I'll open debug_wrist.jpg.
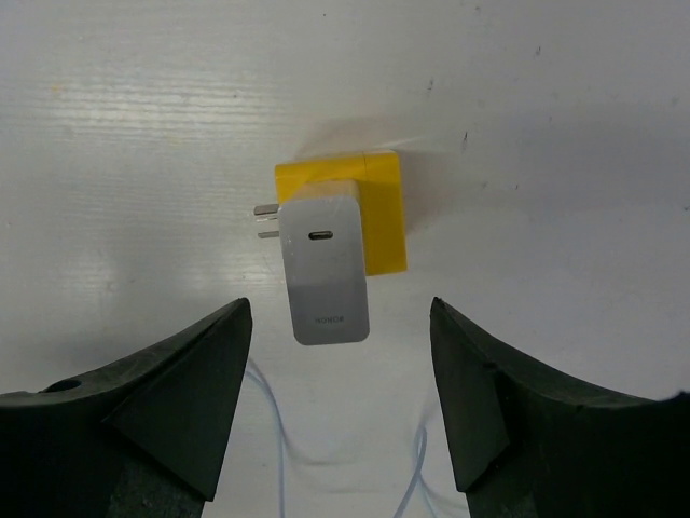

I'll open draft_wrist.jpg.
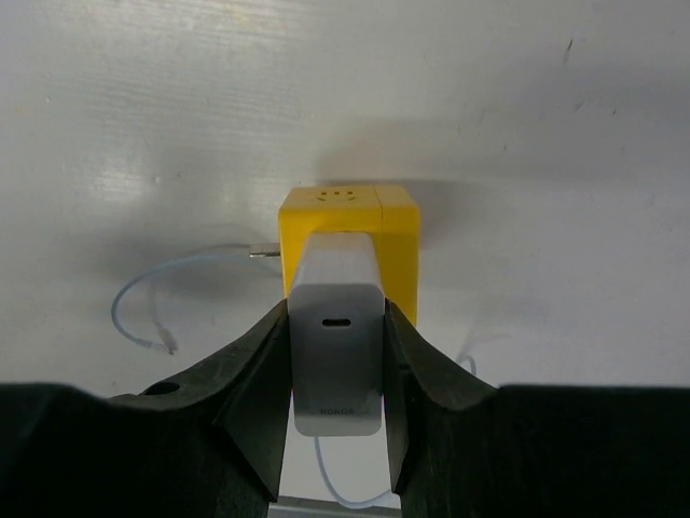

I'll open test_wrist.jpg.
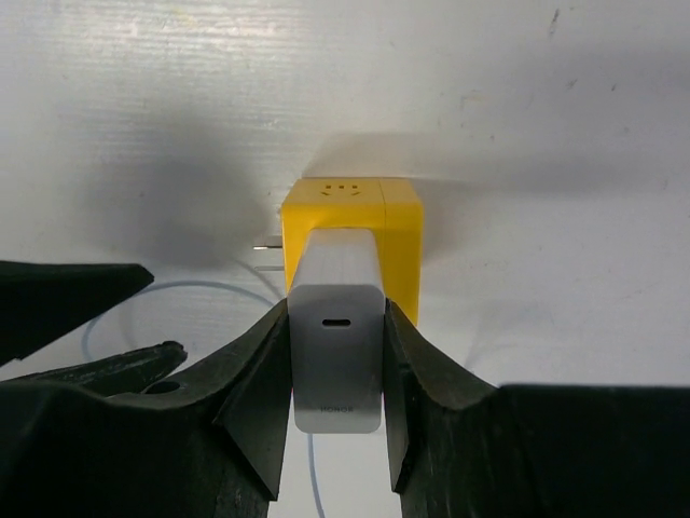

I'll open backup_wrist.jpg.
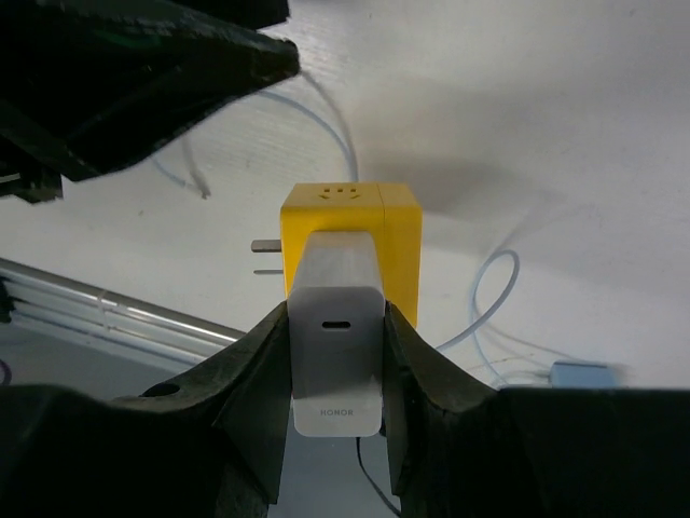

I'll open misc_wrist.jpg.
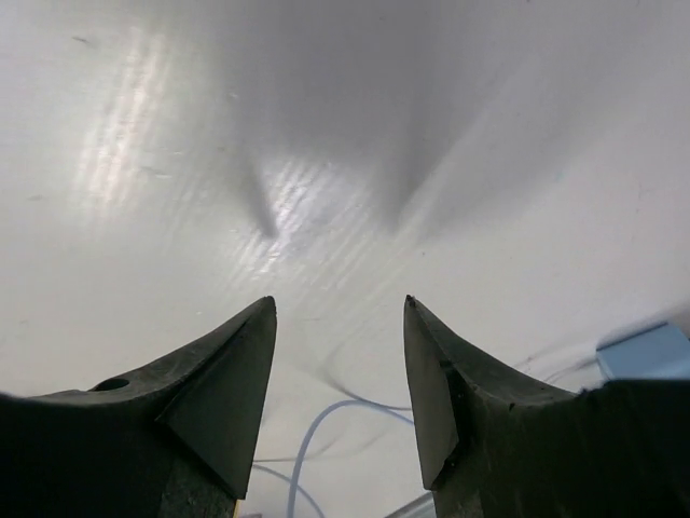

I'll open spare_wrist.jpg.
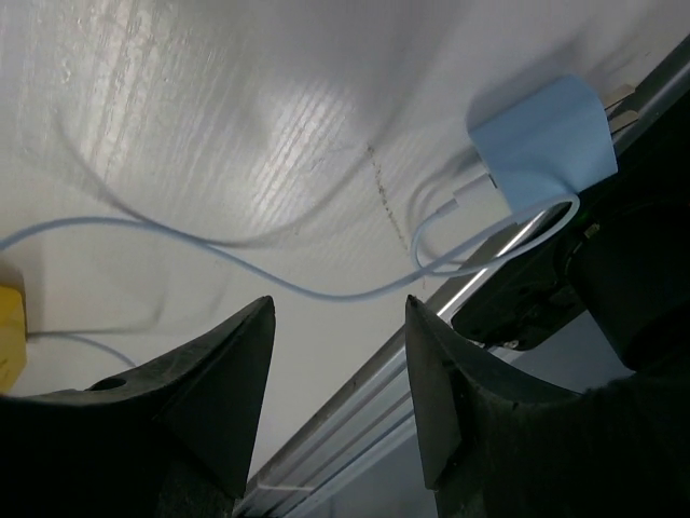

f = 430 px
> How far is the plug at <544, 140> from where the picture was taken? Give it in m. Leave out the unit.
0.151
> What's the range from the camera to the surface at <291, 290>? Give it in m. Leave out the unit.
0.227
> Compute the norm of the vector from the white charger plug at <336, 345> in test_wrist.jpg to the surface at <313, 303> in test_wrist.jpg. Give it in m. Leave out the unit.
0.015
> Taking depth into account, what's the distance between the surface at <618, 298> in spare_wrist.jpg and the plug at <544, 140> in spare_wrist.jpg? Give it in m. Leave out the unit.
0.077
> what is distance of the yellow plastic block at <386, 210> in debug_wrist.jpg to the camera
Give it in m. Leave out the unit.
0.199
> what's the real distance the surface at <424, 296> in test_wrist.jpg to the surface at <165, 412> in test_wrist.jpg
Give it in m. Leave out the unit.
0.209
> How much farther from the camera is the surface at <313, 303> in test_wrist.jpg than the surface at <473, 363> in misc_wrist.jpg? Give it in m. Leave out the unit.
0.030
